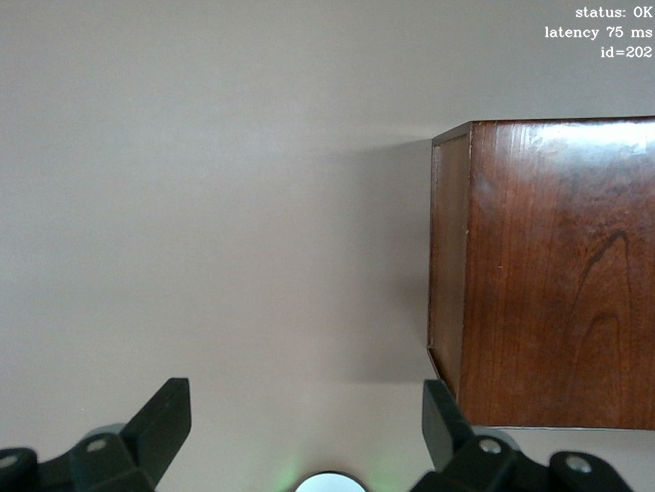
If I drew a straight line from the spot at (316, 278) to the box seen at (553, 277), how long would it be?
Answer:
Approx. 354 millimeters
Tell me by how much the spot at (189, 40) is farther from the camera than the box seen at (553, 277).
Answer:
Approx. 183 millimeters
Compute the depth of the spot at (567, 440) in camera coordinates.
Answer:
Approx. 685 millimeters
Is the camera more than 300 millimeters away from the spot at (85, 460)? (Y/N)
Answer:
N
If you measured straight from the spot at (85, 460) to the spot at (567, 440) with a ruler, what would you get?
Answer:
Approx. 802 millimeters
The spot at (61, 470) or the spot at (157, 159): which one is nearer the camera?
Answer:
The spot at (61, 470)
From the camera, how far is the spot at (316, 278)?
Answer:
Approx. 660 millimeters
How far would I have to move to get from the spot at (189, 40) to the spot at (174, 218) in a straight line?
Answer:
Approx. 278 millimeters
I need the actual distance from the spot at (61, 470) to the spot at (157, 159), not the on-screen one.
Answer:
Approx. 614 millimeters
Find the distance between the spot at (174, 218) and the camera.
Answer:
Approx. 658 millimeters
